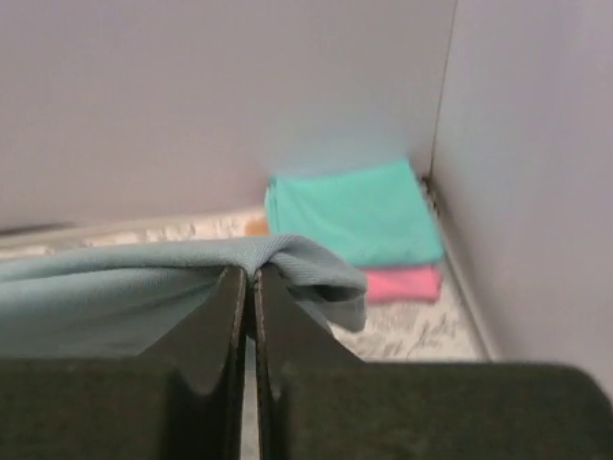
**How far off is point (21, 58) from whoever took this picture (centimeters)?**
64.5 cm, roughly.

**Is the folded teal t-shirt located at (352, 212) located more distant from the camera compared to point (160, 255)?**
yes

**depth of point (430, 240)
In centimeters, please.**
Approximately 75.8 cm.

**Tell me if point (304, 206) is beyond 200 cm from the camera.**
no

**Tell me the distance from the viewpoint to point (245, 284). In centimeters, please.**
Looks like 12.1 cm.

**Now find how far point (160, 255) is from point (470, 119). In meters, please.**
Around 0.628 m, point to point.

